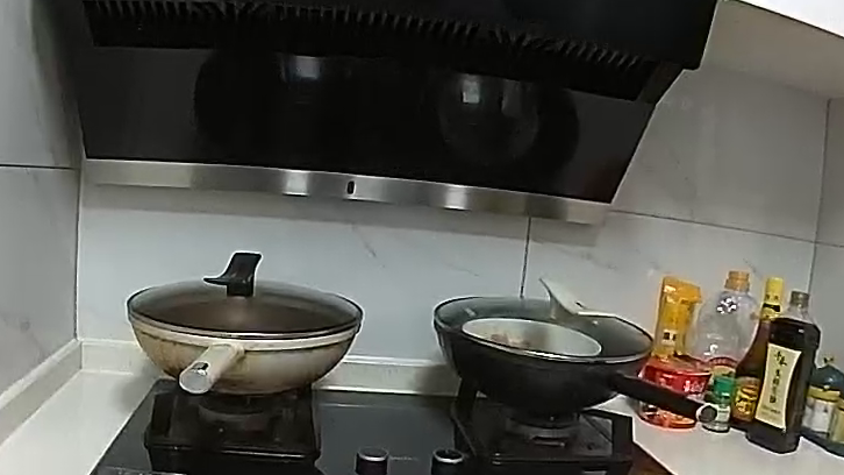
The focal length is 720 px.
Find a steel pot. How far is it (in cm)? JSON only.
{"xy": [228, 332], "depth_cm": 82.0}
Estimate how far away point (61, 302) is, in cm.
107.3
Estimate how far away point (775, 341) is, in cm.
108.8
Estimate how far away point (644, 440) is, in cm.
110.1
